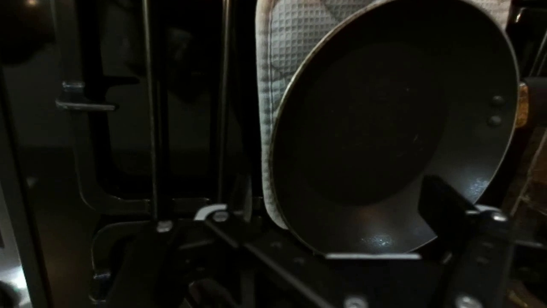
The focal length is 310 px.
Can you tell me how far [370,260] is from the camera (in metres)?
0.095

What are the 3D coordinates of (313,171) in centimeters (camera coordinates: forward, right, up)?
(26.1, 3.1, -1.4)

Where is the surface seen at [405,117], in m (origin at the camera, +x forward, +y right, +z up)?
(0.261, 0.107, 0.031)

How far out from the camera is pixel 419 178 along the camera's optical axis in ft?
0.939

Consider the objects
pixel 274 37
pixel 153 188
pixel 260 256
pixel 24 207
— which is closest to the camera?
pixel 260 256

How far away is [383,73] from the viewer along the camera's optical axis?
9.35 inches

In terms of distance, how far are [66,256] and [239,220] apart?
288mm

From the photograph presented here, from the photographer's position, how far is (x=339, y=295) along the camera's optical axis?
71 mm

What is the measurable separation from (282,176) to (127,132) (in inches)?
5.70

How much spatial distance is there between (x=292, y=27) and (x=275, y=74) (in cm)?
3.3

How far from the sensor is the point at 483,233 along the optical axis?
99mm

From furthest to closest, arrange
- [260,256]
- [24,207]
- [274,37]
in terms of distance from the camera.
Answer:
[24,207] → [274,37] → [260,256]

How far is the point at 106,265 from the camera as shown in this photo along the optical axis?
296 mm

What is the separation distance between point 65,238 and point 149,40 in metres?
0.222

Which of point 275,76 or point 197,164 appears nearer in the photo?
point 275,76

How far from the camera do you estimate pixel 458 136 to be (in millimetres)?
271

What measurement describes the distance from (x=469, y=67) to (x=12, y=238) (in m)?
0.425

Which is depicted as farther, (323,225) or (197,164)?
(197,164)

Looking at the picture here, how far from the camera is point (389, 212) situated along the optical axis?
0.935 ft

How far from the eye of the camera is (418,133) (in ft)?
0.886

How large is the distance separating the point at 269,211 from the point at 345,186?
2.78 inches

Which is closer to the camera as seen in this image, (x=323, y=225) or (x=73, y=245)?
(x=323, y=225)

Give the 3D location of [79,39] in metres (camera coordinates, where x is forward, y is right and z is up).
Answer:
(0.223, -0.140, 0.082)
